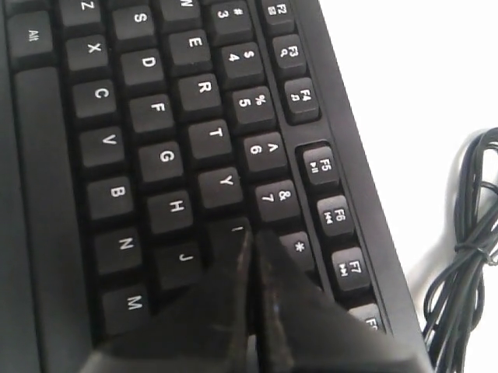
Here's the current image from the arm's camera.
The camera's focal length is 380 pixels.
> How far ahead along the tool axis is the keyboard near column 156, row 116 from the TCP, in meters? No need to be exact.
around 0.04 meters
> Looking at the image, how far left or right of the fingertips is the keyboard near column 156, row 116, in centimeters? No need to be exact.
left: 4 centimeters
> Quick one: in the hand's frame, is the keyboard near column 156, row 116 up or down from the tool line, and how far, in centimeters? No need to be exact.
up: 4 centimeters
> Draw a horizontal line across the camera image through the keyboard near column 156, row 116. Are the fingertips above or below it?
below
